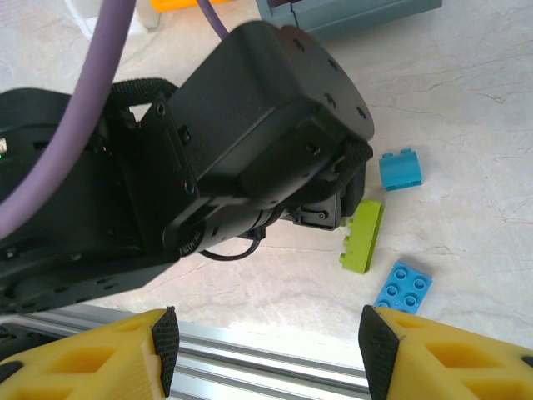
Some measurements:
Q: Which horizontal direction does the metal rail at 275,370 take toward the long green lego at 364,236 in this image, right or left?
A: Right
Q: Where is the long green lego at 364,236 vertically in the frame compared to the metal rail at 275,370, up or down?
A: Up
Q: For grasp planning: is the width of the long green lego at 364,236 more than 5 centimeters? True or false?
A: False
